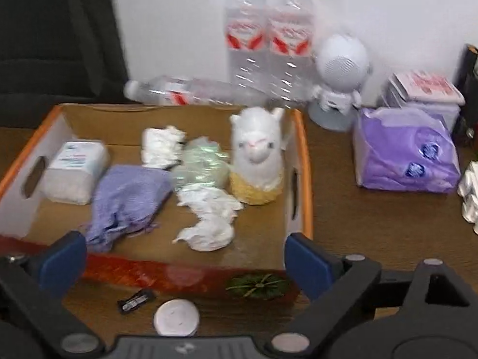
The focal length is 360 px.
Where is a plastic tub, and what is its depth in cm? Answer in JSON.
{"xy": [74, 171], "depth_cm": 41.3}
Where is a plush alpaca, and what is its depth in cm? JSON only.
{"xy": [256, 152], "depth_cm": 32.5}
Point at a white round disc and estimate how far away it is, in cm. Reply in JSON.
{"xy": [176, 319], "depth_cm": 29.8}
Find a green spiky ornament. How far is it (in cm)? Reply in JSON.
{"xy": [256, 282], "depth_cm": 27.9}
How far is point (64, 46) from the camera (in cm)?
45.5
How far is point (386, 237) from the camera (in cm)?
34.3
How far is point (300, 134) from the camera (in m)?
0.38
